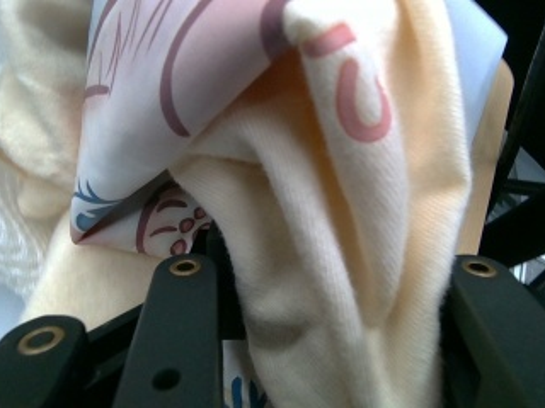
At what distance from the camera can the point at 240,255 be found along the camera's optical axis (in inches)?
3.06

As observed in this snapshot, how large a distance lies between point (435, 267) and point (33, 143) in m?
0.117

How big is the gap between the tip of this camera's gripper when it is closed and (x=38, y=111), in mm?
88

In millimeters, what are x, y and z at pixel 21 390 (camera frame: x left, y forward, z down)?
(34, 50, 26)

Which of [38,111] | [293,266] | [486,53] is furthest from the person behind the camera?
[486,53]

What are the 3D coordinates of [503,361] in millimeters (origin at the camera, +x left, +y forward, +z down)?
(-33, 53, 23)

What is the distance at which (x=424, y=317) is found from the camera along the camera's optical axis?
66 millimetres

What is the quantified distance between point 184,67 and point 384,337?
6.1cm

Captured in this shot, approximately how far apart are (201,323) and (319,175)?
33 mm

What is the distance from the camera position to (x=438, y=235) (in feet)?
0.215

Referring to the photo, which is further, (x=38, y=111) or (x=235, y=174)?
(x=38, y=111)

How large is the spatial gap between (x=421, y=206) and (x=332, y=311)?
25mm

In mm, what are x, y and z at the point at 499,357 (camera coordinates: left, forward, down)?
(-33, 54, 23)

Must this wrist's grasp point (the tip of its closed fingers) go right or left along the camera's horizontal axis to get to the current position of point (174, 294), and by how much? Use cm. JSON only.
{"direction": "left", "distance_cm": 2.8}

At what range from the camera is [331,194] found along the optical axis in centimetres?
6.6

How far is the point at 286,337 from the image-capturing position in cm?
7.6

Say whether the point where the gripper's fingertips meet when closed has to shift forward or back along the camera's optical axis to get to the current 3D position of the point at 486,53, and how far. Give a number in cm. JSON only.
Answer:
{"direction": "forward", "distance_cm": 19.2}

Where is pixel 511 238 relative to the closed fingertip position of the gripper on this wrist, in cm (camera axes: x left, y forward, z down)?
(-24.9, 28.7, 3.6)

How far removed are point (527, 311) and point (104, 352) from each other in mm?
76

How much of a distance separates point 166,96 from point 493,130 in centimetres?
30.0

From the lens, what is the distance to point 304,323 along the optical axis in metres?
0.073

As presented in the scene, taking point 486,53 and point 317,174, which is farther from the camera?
point 486,53

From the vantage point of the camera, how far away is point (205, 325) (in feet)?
0.208

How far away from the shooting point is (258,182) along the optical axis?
7.5cm

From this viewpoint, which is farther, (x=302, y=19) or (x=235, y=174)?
(x=235, y=174)

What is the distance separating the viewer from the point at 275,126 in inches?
2.53

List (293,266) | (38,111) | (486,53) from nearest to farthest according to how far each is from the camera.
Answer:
(293,266) < (38,111) < (486,53)
